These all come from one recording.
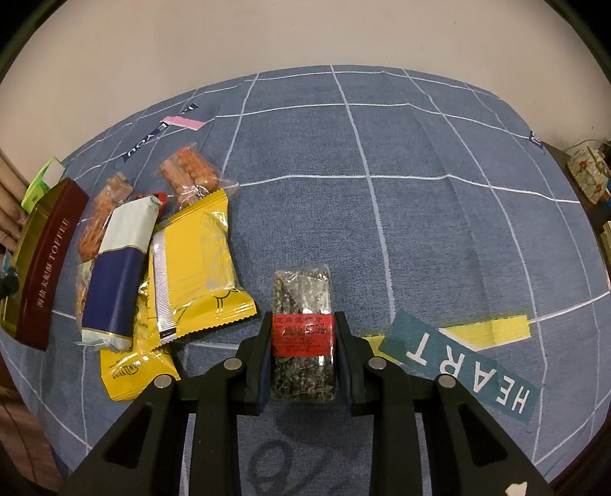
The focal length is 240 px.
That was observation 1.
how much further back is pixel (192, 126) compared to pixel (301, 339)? By about 151 mm.
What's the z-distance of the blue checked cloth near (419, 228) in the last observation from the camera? It's 149 mm away.
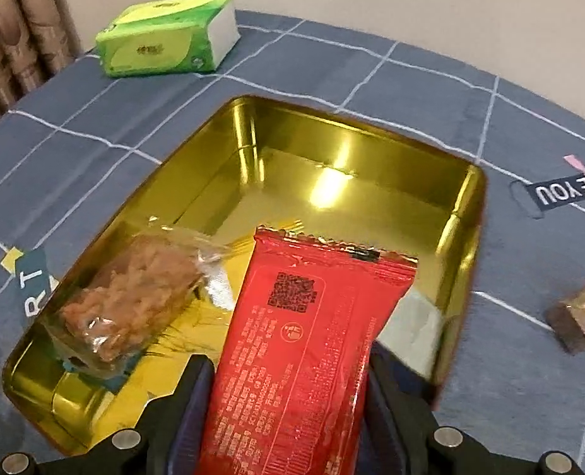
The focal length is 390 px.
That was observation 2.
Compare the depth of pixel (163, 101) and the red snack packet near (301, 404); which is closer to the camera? The red snack packet near (301, 404) sits closer.
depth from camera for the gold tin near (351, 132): Close to 244 mm.
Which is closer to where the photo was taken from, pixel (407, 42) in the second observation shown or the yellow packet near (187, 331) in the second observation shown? The nearer one is the yellow packet near (187, 331) in the second observation shown.
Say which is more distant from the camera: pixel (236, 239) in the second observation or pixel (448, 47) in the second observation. Pixel (448, 47) in the second observation is the farther one.
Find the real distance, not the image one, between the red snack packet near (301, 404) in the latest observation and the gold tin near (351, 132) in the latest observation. Around 186 mm.
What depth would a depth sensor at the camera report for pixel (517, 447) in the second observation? Its depth is about 158 mm.
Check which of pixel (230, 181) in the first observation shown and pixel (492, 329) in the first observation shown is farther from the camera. Probably pixel (230, 181) in the first observation shown.
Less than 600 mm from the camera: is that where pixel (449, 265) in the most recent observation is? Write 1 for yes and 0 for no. 1
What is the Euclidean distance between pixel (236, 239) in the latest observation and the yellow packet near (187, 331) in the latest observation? 78 mm or so.
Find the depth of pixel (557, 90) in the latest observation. Approximately 344 mm.
